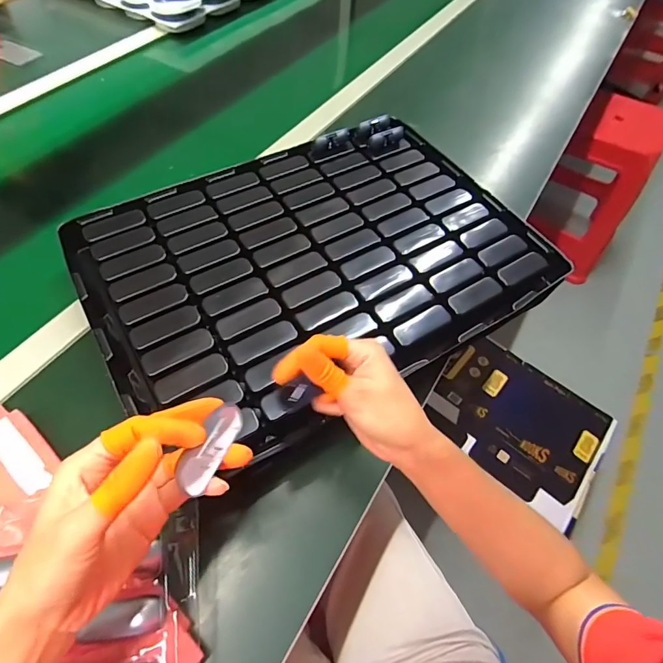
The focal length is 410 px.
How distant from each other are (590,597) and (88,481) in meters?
0.383

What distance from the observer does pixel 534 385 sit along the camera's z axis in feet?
3.502

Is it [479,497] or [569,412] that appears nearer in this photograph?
[479,497]

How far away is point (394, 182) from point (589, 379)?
137.4 cm

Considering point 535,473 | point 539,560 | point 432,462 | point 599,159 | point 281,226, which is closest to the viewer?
point 432,462

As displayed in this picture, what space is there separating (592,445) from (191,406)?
103.9 cm

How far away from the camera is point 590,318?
58.85 inches

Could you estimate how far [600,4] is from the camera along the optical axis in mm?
1255

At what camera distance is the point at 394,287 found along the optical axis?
429 mm

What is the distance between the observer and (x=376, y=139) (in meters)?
0.545

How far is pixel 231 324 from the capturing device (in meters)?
0.398

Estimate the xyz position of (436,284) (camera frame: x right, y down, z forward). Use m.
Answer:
(0.112, -0.050, 0.437)

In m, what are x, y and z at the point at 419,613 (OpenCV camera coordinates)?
(0.110, 0.355, 0.518)

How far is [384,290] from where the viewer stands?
42.9 cm

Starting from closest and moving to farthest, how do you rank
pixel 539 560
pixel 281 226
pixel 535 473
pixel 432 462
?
1. pixel 432 462
2. pixel 539 560
3. pixel 281 226
4. pixel 535 473

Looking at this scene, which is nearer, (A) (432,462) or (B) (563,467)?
(A) (432,462)

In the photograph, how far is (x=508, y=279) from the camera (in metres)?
0.446

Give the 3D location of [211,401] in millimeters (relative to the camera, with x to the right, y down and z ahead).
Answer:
(-81, 47, 277)

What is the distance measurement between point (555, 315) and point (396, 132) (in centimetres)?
125.7

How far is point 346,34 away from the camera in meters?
1.368

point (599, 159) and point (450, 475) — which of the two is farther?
point (599, 159)

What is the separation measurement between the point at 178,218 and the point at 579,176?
67.48 inches

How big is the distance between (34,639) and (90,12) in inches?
46.53
